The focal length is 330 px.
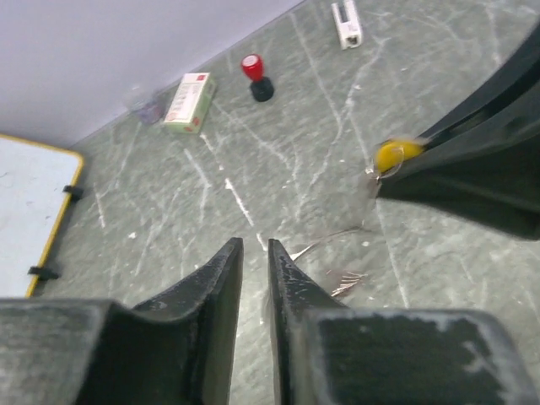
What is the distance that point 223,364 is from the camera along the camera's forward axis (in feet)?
0.297

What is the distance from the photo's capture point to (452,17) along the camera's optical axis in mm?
542

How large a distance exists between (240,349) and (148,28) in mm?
558

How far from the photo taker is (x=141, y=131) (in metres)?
0.636

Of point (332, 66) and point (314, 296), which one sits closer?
point (314, 296)

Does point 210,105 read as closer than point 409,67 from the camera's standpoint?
No

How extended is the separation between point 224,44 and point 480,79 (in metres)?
0.470

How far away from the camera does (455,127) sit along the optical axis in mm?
148

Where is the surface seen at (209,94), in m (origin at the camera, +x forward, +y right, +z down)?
(0.607, -0.110, -0.202)

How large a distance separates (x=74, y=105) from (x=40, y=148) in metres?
0.105

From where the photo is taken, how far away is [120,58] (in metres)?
0.605

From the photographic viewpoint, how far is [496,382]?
0.029 meters

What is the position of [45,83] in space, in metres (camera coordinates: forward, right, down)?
(0.578, -0.395, -0.216)

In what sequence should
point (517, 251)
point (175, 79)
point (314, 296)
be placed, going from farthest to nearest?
1. point (175, 79)
2. point (517, 251)
3. point (314, 296)

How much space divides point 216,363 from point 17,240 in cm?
60.1

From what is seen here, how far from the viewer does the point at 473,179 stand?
13.9 cm

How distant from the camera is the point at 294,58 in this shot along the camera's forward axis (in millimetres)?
603
